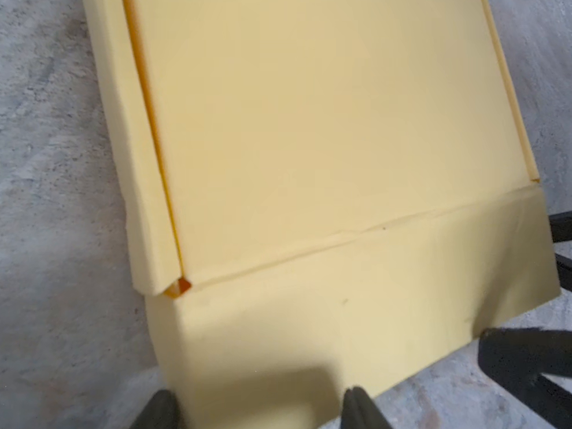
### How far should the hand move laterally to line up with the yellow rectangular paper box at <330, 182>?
0.020 meters to the right

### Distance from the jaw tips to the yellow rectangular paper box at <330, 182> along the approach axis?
about 0.032 meters

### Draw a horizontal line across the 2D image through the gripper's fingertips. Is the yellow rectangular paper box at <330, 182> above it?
yes

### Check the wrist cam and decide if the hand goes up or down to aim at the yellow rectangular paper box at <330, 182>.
up

